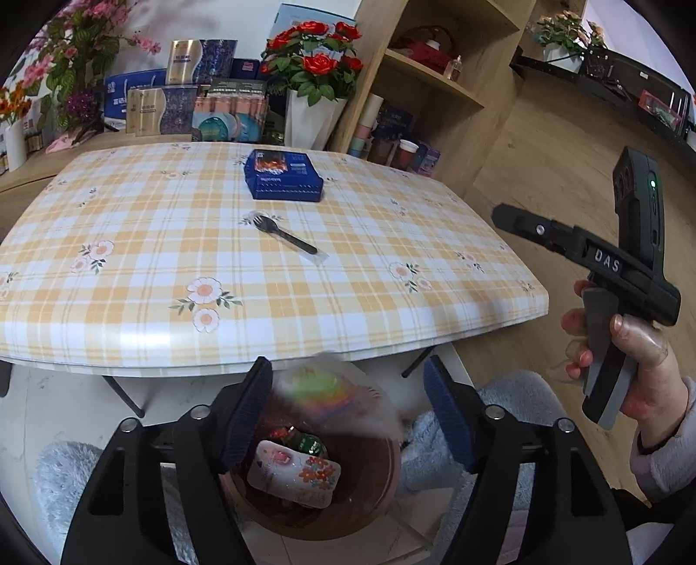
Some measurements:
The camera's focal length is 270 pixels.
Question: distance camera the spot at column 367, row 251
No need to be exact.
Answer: 40 centimeters

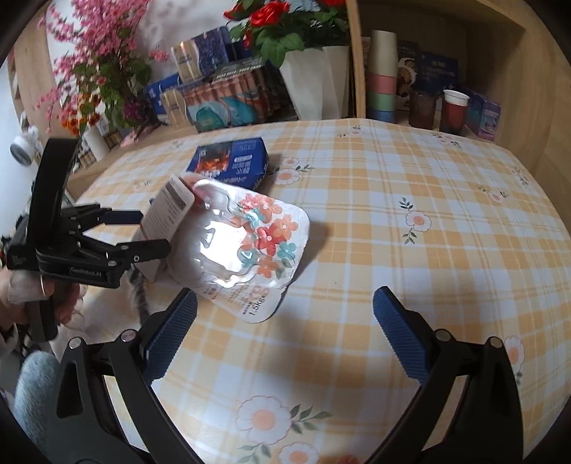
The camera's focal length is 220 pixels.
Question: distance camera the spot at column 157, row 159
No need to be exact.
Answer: 45 centimeters

